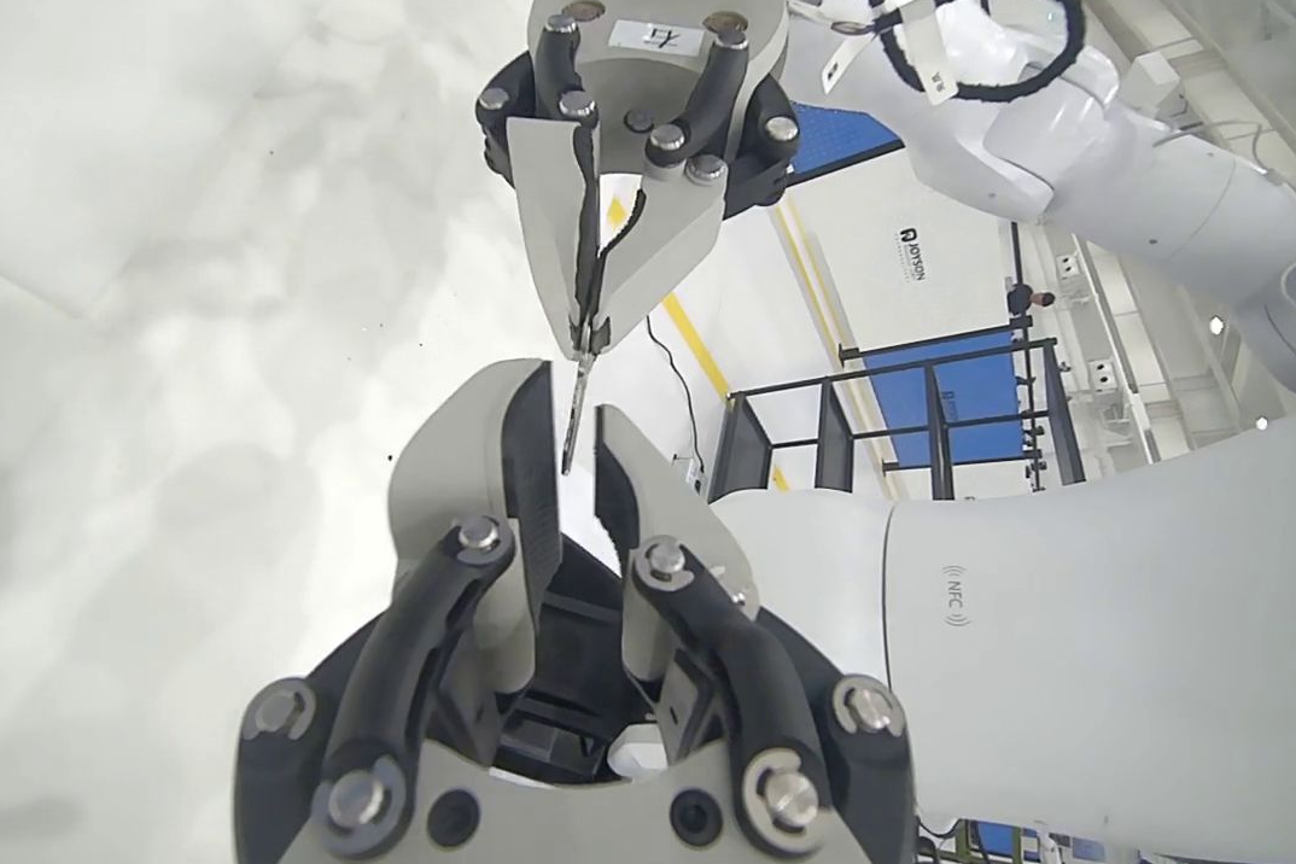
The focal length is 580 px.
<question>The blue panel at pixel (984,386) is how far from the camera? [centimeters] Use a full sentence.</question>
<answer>The blue panel at pixel (984,386) is at a depth of 301.2 centimetres.</answer>
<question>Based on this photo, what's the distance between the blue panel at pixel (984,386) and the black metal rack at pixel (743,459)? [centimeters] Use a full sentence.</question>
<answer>Taking depth into account, the blue panel at pixel (984,386) and the black metal rack at pixel (743,459) are 161.1 centimetres apart.</answer>
